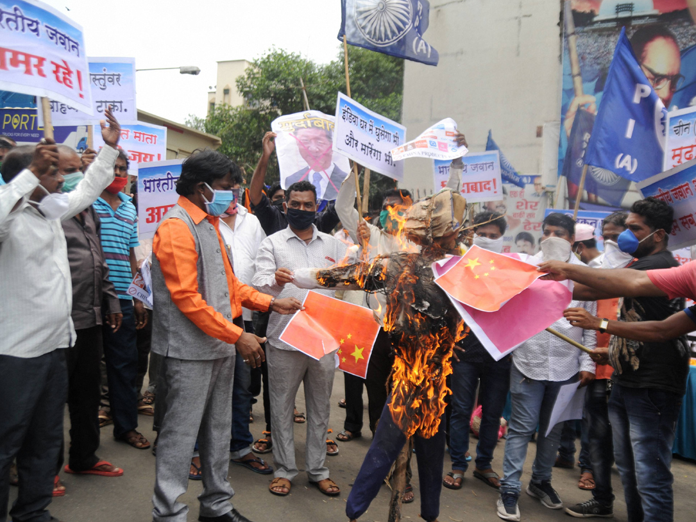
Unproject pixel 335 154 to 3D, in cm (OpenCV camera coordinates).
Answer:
(-14, -125, 656)

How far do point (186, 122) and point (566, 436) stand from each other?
5193cm

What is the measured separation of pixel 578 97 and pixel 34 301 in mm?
11808

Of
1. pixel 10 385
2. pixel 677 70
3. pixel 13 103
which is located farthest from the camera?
pixel 677 70

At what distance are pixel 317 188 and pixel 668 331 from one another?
154 inches

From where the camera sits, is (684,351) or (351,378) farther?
(351,378)

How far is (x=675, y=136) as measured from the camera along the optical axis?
5.29 m

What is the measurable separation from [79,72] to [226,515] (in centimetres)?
336

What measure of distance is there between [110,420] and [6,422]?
2.69 meters

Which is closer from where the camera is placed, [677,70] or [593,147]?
[593,147]

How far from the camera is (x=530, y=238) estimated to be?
1217 centimetres

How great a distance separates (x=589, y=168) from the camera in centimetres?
1181

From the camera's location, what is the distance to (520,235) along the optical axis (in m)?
12.4

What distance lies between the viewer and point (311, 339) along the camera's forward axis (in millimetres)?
3984

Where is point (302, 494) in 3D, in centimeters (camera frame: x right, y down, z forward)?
(-36, 187, 445)

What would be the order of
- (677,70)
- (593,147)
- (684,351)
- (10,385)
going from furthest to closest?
1. (677,70)
2. (593,147)
3. (684,351)
4. (10,385)

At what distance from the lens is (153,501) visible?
11.3ft

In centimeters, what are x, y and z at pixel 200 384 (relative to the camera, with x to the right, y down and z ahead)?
(-94, 78, 354)

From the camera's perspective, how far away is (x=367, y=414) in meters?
7.38

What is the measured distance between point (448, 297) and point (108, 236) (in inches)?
126

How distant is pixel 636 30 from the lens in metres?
11.3

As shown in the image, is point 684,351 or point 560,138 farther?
point 560,138

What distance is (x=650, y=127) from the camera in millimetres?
5523
